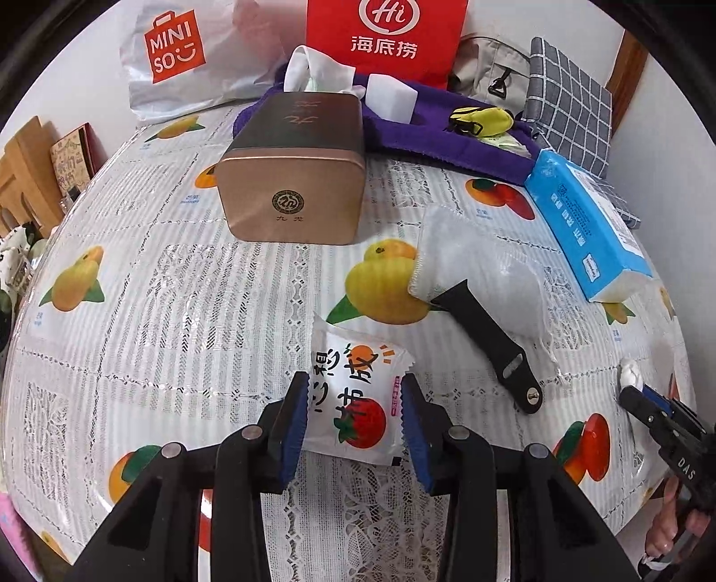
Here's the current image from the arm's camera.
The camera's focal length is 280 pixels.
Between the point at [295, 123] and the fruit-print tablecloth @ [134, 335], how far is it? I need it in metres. ~0.158 m
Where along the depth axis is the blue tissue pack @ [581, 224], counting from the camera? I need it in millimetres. About 175 mm.
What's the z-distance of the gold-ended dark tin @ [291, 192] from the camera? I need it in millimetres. About 134 mm.
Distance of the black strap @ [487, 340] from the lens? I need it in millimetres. About 147 mm from the camera.
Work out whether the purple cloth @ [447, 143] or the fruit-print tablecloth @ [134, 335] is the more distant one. That would be the purple cloth.
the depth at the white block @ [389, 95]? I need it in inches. The depth is 9.4 in.
